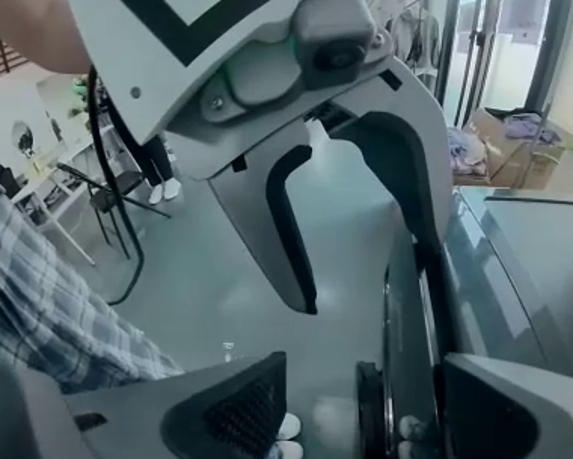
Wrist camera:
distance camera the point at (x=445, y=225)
4.6 inches.

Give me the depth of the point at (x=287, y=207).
4.8 inches.

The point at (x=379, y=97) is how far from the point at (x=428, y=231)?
3.3 inches.

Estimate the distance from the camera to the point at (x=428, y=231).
4.8 inches.

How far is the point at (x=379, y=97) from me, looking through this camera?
3.8 inches.

